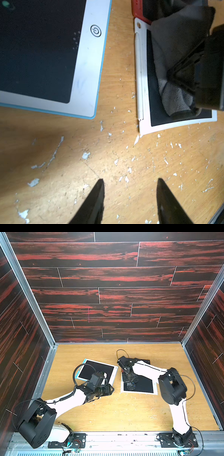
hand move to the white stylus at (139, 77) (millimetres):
17 right, 48 up, 123 forward
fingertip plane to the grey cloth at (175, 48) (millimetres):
131
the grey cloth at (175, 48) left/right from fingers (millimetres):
67 right
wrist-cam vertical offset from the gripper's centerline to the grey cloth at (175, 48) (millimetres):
84 up
